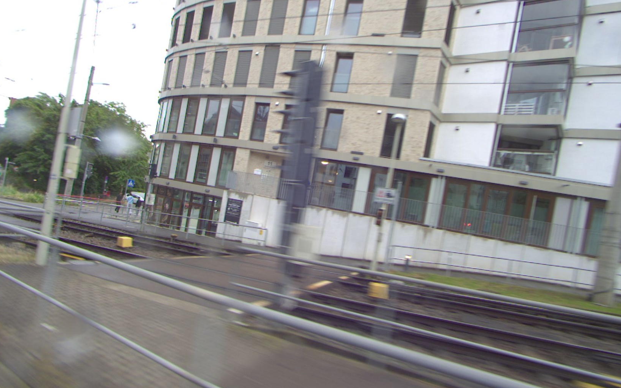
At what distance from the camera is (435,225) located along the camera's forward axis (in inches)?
699

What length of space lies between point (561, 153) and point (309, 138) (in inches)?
720

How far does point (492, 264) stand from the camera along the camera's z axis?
1511 cm

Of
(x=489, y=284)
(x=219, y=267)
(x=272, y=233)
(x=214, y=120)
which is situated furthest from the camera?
(x=214, y=120)

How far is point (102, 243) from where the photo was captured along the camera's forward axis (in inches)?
483

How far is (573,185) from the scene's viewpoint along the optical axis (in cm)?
1671

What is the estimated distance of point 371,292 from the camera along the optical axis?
9.72 m

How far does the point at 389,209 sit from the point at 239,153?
29.1 feet

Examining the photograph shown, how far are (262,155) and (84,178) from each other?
32.3 metres

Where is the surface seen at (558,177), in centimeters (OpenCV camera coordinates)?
(1077, -67, 1686)

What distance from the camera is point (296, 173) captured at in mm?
4902

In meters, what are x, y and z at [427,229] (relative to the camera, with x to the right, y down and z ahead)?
(4.82, 1.41, 15.72)

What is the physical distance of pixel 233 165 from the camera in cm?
2155

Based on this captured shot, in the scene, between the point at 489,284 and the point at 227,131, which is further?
the point at 227,131

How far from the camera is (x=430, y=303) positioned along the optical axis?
29.7 feet

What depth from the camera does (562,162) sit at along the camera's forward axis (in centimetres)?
1860

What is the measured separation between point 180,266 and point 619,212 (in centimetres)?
1275

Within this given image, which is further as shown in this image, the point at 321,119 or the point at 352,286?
the point at 352,286

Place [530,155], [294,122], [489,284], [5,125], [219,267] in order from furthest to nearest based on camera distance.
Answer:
1. [5,125]
2. [530,155]
3. [489,284]
4. [219,267]
5. [294,122]

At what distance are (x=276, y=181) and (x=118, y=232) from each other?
849 cm

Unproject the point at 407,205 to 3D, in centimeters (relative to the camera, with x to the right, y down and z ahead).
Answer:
(463, 55, 1828)

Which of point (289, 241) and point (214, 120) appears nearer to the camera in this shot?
point (289, 241)

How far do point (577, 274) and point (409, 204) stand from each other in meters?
6.98
